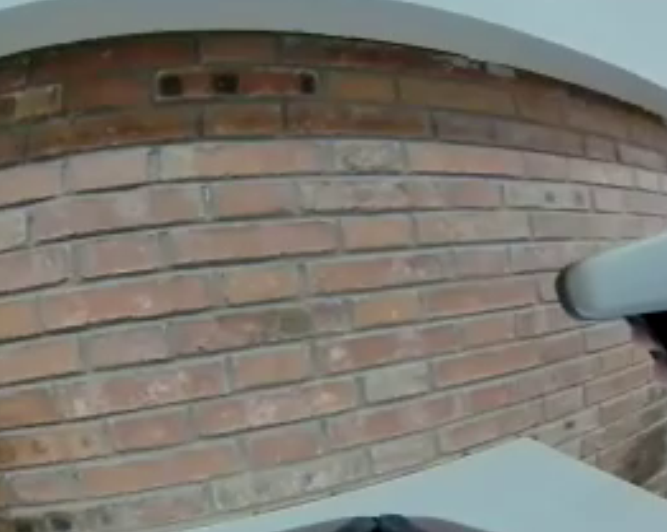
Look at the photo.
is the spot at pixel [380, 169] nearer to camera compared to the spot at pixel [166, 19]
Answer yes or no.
no

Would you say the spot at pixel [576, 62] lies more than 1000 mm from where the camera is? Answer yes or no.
no

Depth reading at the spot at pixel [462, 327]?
around 592 mm

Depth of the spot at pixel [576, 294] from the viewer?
around 132 mm

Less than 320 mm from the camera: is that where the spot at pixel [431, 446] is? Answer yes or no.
no

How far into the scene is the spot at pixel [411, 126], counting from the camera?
around 601 mm

